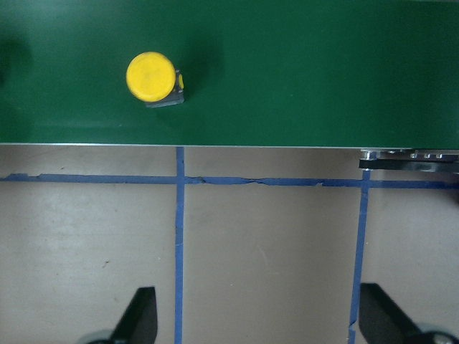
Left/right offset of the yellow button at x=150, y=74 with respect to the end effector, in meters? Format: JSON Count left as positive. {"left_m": 0.078}
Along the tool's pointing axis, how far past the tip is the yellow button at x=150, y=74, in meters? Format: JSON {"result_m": 0.124}
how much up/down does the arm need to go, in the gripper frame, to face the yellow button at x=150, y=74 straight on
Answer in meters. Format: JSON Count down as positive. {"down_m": -0.128}
